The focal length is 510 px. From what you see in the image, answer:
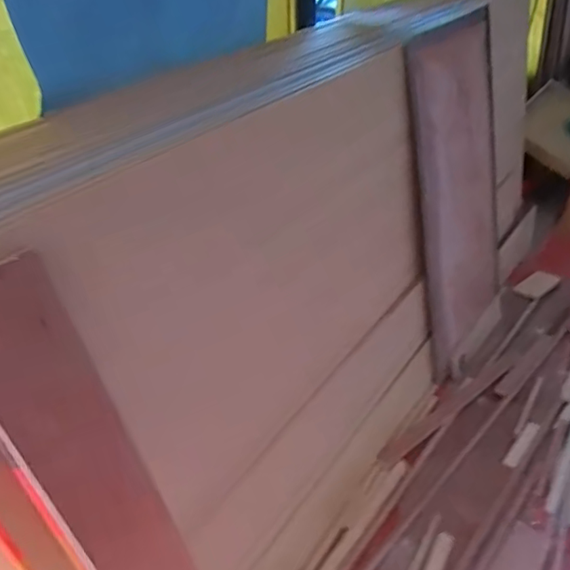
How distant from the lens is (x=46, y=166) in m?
0.79

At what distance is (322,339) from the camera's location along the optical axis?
4.554 feet

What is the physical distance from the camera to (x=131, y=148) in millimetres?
856

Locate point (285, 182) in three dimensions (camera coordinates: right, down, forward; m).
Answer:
(0.000, -0.228, 1.126)

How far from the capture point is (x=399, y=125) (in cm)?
137.1

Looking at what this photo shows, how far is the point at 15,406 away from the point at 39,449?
8.0 centimetres

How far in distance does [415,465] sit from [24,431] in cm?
129.7

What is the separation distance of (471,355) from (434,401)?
0.985ft

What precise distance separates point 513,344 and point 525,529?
754mm

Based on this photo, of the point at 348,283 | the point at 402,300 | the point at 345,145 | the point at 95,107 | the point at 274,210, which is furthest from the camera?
the point at 402,300

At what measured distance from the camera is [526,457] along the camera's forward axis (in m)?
1.71

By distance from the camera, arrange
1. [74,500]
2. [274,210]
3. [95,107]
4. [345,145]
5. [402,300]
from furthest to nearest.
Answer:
[402,300] → [345,145] → [274,210] → [95,107] → [74,500]

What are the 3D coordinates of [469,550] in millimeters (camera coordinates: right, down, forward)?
(524, 755, 1482)

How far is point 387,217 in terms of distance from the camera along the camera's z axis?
1476 millimetres

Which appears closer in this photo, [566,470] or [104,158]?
[104,158]

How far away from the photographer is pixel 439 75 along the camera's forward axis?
1482 mm

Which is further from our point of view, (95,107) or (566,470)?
(566,470)

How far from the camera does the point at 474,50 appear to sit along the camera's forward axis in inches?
62.69

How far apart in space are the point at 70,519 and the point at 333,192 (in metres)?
0.89

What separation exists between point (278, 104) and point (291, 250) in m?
0.32

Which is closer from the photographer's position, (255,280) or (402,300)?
(255,280)

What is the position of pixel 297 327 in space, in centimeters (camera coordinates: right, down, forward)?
(3.1, 10.7, 130.3)

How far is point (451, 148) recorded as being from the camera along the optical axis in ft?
5.20
